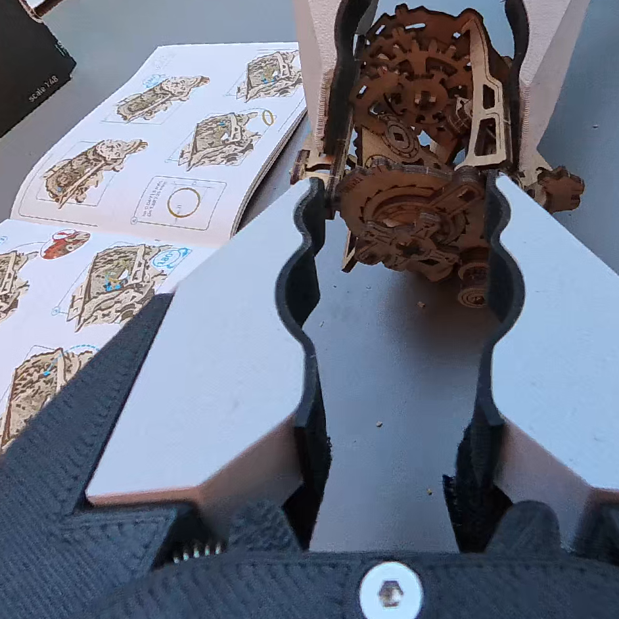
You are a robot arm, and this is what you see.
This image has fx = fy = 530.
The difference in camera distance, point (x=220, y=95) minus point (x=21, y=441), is 22.5 centimetres.
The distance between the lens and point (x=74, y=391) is 8.6 centimetres.
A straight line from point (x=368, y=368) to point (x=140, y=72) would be 27.1 centimetres long.
